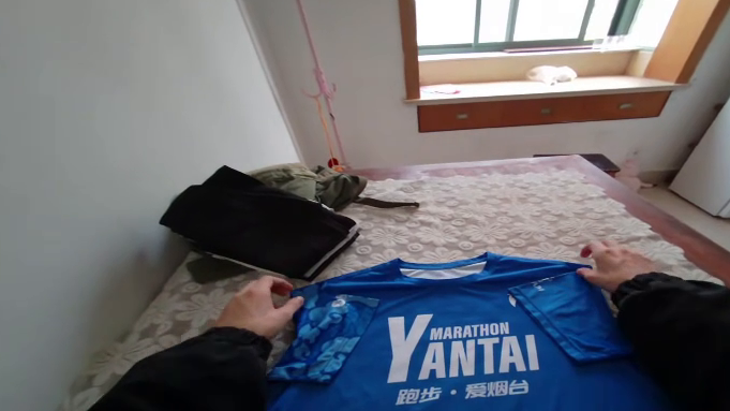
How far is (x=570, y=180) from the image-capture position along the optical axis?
844mm

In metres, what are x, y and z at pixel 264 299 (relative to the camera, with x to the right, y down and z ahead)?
(-0.133, 0.169, 0.452)

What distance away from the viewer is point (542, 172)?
35.78 inches

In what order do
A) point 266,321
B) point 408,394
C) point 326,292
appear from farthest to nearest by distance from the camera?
point 326,292, point 266,321, point 408,394

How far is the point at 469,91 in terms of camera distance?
2.006 meters

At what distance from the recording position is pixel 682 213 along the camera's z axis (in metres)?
2.002

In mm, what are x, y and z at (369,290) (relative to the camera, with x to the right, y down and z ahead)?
(8, 182, 526)

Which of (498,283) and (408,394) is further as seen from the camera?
(498,283)

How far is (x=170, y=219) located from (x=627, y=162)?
2.655 metres

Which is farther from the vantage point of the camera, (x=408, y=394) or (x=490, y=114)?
(x=490, y=114)

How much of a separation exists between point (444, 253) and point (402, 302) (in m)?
0.165

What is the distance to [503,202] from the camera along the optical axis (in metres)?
0.765

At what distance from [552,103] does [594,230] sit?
1.736 metres

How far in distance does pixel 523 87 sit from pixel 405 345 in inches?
85.13

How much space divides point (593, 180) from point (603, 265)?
523mm

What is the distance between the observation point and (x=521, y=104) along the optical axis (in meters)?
2.027

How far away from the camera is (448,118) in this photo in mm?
2077

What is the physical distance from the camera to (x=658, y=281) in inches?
13.44

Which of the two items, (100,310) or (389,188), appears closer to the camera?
(100,310)

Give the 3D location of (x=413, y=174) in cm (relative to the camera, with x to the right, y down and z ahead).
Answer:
(14.2, -11.2, 98.5)

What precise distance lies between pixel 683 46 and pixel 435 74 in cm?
128.5

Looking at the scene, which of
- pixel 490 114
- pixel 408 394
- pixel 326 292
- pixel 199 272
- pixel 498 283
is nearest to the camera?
pixel 408 394

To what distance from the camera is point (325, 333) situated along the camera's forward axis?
17.92 inches
